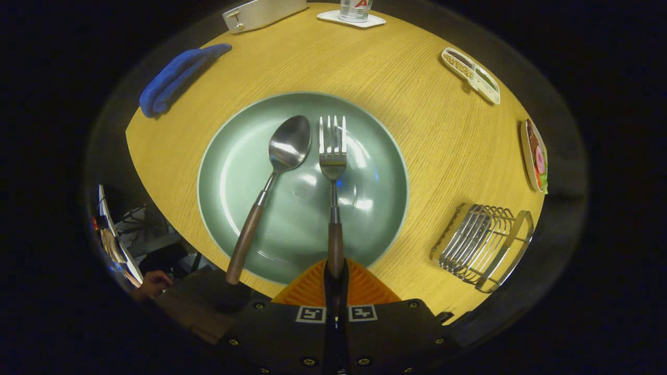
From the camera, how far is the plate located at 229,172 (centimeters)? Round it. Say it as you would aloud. Fifteen centimetres.
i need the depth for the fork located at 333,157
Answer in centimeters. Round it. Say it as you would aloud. Sixteen centimetres.
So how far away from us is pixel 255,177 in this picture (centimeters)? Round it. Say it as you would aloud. Sixteen centimetres.
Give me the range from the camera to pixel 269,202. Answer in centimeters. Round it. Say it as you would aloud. Sixteen centimetres.
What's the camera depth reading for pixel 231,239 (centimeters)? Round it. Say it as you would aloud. Fifteen centimetres.
